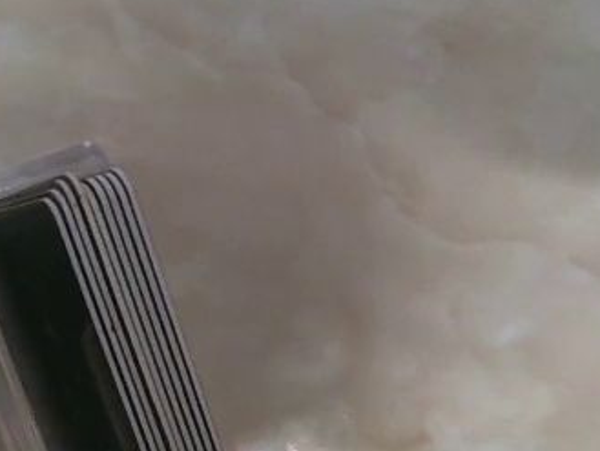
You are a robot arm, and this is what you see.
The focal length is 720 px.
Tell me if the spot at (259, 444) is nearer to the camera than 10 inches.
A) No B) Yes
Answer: B
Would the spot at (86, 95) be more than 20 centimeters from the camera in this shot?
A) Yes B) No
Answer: B
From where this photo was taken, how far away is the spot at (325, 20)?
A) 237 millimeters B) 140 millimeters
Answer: B
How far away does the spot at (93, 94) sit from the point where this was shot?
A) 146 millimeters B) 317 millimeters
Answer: A
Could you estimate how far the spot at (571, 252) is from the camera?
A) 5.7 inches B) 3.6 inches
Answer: A
